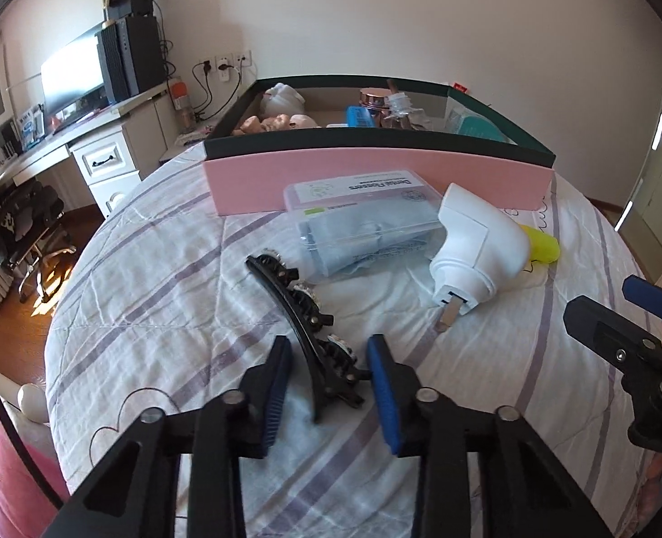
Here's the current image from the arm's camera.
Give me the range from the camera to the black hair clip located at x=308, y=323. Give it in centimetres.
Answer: 11.7
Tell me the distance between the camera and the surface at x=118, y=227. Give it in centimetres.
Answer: 17.6
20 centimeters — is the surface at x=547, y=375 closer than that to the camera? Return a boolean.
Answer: true
